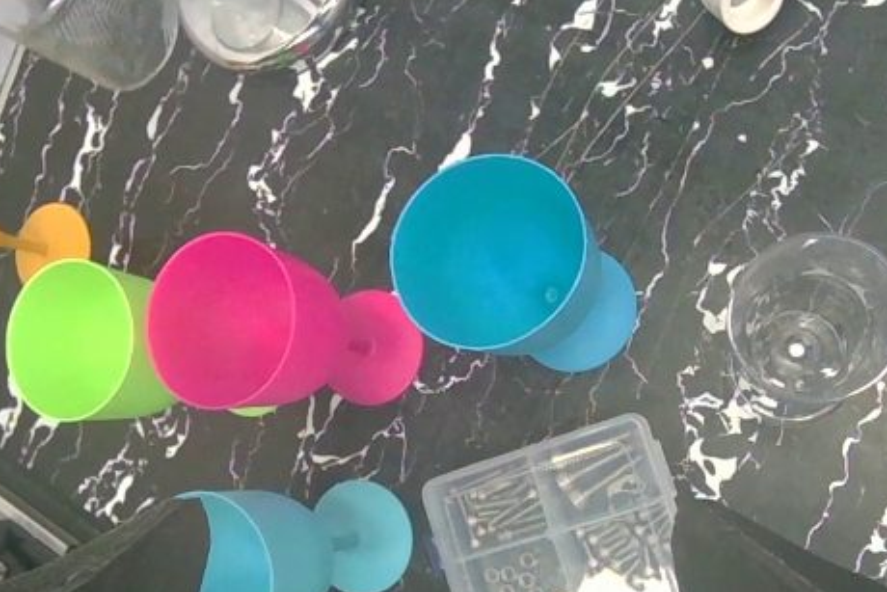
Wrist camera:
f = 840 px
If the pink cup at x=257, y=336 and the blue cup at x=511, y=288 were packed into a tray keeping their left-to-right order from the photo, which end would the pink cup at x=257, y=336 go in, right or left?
left
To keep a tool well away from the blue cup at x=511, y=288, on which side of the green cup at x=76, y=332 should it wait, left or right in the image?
left
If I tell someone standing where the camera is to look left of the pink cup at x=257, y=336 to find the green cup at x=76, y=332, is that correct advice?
yes
